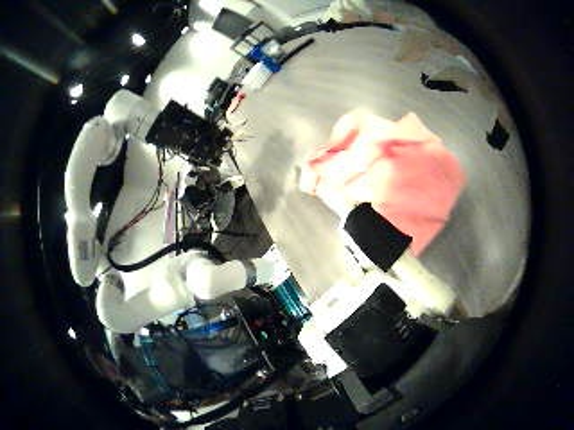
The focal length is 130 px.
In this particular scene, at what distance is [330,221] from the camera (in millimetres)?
318

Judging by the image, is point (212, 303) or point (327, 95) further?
point (212, 303)

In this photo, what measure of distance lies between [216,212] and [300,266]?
154.6 centimetres

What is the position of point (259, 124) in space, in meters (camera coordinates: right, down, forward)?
(-0.117, -0.439, 0.600)

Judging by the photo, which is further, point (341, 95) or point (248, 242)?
point (248, 242)

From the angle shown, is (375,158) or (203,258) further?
(203,258)

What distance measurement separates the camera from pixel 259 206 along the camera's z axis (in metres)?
0.499

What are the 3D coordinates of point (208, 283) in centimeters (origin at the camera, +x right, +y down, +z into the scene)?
(-18.8, 18.6, 29.2)

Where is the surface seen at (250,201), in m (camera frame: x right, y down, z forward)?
(-0.449, -0.139, 1.847)

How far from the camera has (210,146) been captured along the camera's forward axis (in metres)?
0.243

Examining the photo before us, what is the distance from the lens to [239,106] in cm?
86.6

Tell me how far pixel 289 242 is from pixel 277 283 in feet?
0.719

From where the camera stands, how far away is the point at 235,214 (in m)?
2.060

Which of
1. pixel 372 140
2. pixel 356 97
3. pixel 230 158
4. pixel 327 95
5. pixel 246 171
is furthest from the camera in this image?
pixel 230 158

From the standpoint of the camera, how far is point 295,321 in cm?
41.8

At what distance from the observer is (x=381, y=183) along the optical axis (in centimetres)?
21.1

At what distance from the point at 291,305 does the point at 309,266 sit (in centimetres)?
24.0

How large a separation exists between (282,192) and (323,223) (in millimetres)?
172

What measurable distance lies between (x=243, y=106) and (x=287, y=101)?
532mm

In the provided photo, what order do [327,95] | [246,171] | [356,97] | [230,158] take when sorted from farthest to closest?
[230,158]
[246,171]
[327,95]
[356,97]

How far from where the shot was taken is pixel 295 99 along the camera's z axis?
0.460m

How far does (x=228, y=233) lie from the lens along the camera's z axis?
1.589 meters

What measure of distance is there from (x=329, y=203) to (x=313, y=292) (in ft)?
0.772
